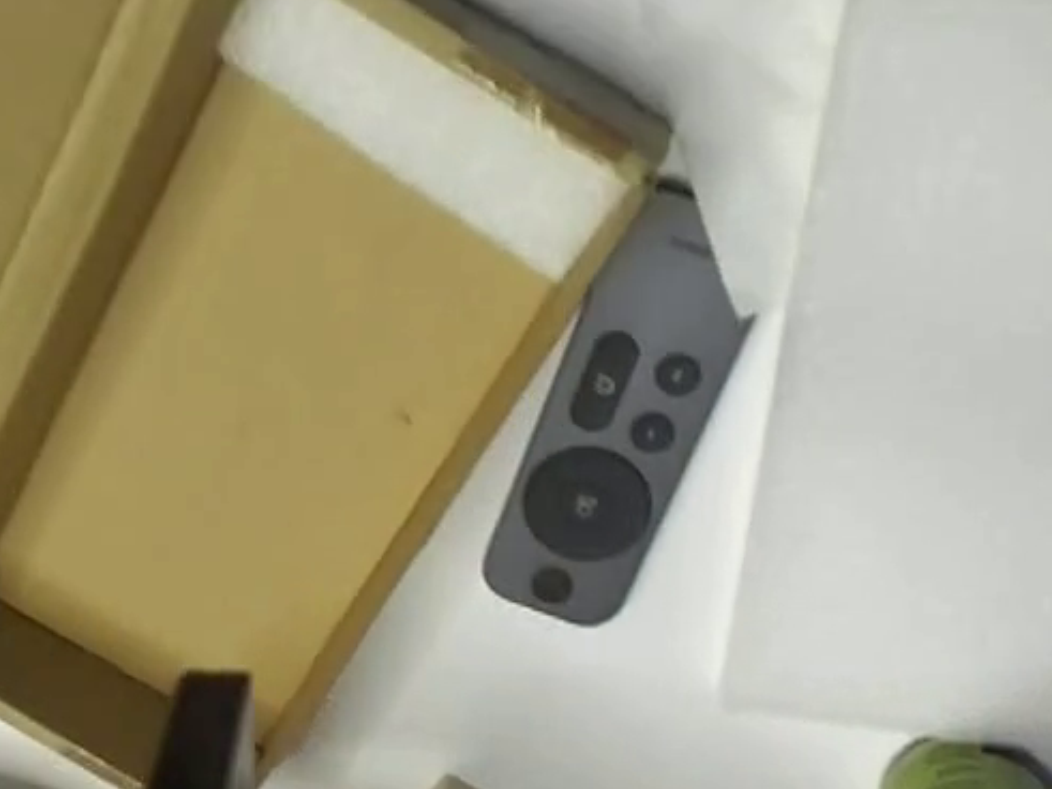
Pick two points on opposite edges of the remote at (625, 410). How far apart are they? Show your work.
True size ~ 13.0 cm
Edges: (540, 612), (704, 228)
Size in the image = sqrt((704 - 540)**2 + (612 - 228)**2) = 418 px
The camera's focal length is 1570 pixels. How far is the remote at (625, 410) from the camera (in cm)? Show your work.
Depth = focal length * true size / size in the image = 1570 * 13.0 / 418 = 48.8 cm
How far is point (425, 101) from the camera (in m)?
0.423
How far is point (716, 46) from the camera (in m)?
0.409
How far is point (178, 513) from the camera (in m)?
0.508
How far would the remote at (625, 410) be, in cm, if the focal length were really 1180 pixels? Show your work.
Depth = focal length * true size / size in the image = 1180 * 13.0 / 418 = 36.7 cm
